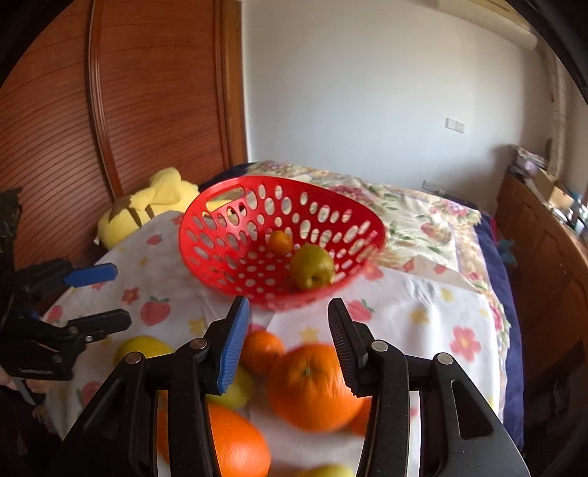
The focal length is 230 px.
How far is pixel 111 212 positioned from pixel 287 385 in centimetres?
66.3

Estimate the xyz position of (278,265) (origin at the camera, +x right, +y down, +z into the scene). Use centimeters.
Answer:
(-1.5, 3.3, 33.0)

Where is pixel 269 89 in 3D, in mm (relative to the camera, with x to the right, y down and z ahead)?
(-170, -1433, 1757)

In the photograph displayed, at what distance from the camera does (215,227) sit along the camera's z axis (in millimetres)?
313

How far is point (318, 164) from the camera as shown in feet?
6.709

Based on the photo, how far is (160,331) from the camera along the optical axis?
0.235 meters

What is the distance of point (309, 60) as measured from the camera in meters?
1.451

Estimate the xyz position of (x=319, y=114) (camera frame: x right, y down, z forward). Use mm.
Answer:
(274, -1126, 1741)

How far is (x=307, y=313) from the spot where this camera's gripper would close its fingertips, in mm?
145

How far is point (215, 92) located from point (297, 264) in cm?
113.6

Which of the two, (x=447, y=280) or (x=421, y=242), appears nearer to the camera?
(x=447, y=280)

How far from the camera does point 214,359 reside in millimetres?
71

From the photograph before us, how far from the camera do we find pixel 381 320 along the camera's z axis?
250 millimetres

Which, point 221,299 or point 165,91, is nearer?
point 221,299

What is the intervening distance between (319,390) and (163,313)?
22.7 cm

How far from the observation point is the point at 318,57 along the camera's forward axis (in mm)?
1401

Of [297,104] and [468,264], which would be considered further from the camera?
[297,104]

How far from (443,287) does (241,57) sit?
2366mm

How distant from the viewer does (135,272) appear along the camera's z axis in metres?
0.312

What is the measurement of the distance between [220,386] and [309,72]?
210.2cm

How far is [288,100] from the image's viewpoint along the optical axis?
1764mm

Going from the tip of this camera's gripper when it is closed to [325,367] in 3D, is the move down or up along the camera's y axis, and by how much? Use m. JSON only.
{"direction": "down", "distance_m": 0.046}

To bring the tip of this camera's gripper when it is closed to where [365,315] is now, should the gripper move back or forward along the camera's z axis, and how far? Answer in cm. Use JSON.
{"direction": "forward", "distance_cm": 12.9}

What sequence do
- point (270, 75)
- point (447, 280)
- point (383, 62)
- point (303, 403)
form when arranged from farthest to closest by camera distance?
point (270, 75) > point (383, 62) > point (447, 280) > point (303, 403)

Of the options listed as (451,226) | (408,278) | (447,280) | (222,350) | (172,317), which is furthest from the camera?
(451,226)

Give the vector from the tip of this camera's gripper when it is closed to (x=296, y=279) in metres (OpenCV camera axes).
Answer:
(0.008, 0.008, 0.141)

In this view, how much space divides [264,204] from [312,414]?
0.985 ft
